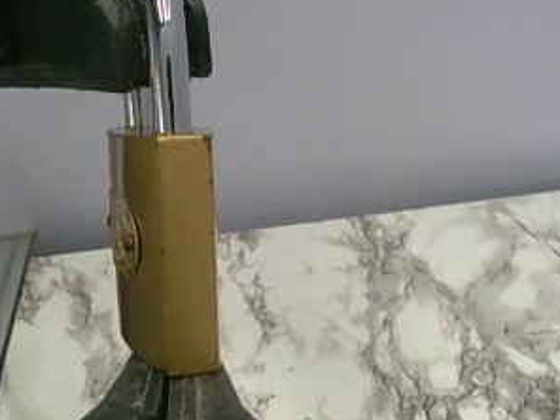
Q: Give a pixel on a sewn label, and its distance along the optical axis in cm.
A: I don't see a sewn label.
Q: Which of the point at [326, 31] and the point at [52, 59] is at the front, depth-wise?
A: The point at [52, 59]
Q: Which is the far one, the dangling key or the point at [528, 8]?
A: The camera can't see the dangling key from here.
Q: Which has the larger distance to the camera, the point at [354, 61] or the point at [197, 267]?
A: The point at [354, 61]
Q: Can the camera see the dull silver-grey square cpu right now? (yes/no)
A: No
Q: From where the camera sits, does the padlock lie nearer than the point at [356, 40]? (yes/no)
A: Yes
